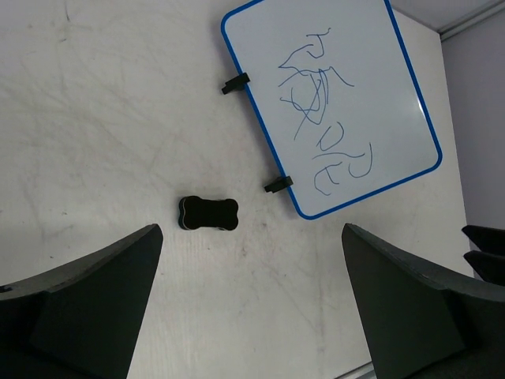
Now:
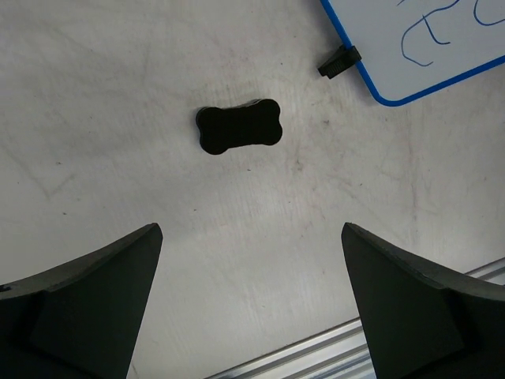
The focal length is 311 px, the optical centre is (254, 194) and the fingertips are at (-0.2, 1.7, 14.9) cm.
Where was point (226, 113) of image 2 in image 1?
[203, 201]
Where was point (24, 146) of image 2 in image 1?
[43, 194]
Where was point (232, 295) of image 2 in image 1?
[176, 364]
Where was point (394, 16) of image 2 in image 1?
[310, 165]
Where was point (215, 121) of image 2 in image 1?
[195, 205]
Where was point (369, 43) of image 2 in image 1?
[296, 177]
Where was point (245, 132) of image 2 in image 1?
[214, 217]
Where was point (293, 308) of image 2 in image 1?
out of view
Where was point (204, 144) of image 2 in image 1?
[185, 219]
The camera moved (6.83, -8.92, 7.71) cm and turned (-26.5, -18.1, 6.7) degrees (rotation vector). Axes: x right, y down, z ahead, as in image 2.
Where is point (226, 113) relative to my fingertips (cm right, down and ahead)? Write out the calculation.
In image 1: (203, 201)
Lens distortion: small
Corrected for the turn = (203, 201) rotated by (26.5, 18.1, -6.7) degrees = (296, 47)
Parallax in x = 296 - 226 = 70 px
Pixels from centre = 296 - 254 = 42 px
Depth = (focal length · move right - pixels from centre · move ahead) / parallax = (311 · 6.83 - 42 · 7.71) / 70 = (2124.13 - 323.82) / 70 = 1800.31 / 70 = 25.7 cm
Right of the camera = (x - centre x) · depth / focal length = (226 - 254) · 25.7 / 311 = -2.3 cm
Down from the camera = (y - centre y) · depth / focal length = (113 - 194) · 25.7 / 311 = -6.7 cm
From the fingertips = (right, down, depth) - fingertips = (-2.3, -6.7, 25.7) - (-0.2, 1.7, 14.9) = (-2.1, -8.4, 10.8) cm
If I closed now, would that point be between the fingertips? no
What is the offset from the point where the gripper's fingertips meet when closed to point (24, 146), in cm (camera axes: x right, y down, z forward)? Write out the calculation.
In image 1: (43, 194)
Lens distortion: small
Corrected for the turn = (43, 194) rotated by (26.5, 18.1, -6.7) degrees = (147, 69)
Parallax in x = 147 - 24 = 123 px
Pixels from centre = 147 - 254 = -107 px
Depth = (focal length · move right - pixels from centre · move ahead) / parallax = (311 · 6.83 - (-107) · 7.71) / 123 = (2124.13 - (-824.97)) / 123 = 2949.1 / 123 = 24.0 cm
Right of the camera ≈ -18.0 cm
Down from the camera ≈ -3.7 cm
From the fingertips = (right, down, depth) - fingertips = (-18.0, -3.7, 24.0) - (-0.2, 1.7, 14.9) = (-17.8, -5.4, 9.1) cm
If I closed now, would that point be between the fingertips? no
